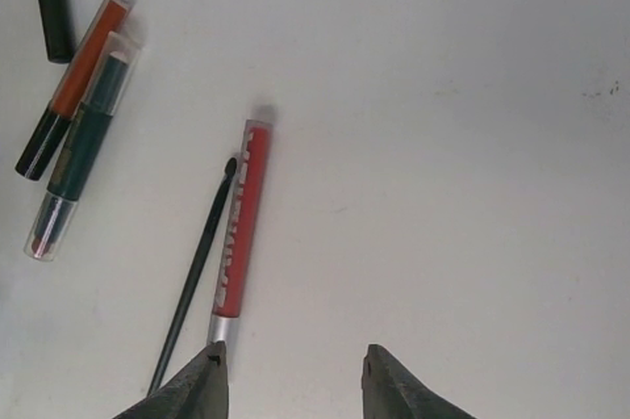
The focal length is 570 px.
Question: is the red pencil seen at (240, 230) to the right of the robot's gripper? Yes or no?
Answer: no

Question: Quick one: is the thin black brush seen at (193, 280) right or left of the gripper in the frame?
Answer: left

